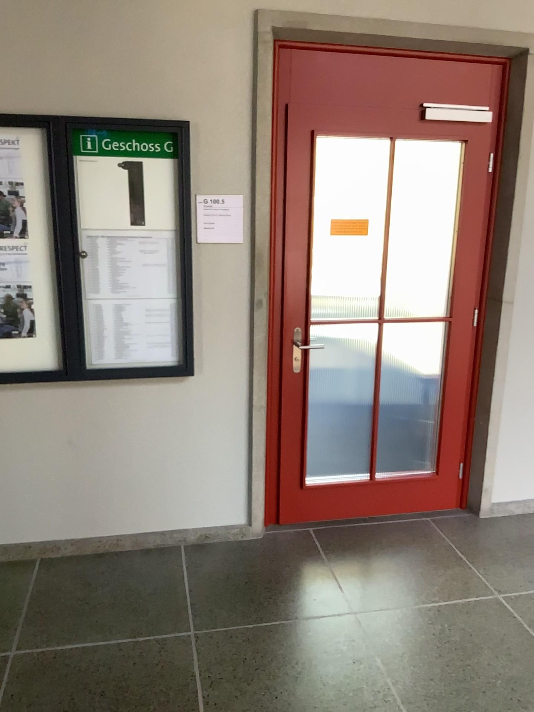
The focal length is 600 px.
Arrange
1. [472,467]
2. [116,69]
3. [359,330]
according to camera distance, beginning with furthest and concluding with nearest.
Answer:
[472,467]
[359,330]
[116,69]

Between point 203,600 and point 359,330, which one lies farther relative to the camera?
point 359,330

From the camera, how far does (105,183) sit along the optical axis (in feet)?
8.43

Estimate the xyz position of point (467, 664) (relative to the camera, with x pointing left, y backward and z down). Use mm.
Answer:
(-750, -2219, 1179)

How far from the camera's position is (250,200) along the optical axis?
2.75 metres

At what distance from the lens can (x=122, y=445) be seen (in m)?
2.86

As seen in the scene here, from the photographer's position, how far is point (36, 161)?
2.47 metres

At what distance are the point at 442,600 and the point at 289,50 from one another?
2.52 metres

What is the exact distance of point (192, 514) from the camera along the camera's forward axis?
9.90ft

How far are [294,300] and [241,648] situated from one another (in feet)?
5.05

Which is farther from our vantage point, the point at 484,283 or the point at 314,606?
the point at 484,283

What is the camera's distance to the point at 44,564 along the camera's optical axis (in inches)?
109

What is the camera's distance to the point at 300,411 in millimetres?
3043

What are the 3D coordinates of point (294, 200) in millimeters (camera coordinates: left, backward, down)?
(-137, -2816, -699)

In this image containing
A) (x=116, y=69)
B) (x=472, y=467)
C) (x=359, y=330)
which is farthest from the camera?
(x=472, y=467)

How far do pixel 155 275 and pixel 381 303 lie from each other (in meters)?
1.13

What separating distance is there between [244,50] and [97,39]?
61 cm

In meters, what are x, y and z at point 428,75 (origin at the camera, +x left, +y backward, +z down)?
(-0.77, -2.83, -1.30)

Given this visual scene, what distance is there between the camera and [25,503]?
2.83 m

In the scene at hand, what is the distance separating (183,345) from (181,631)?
1217 millimetres

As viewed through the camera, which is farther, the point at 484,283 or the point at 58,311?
the point at 484,283

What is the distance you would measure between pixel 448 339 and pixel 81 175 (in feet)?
6.48

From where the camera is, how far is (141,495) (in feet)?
9.64
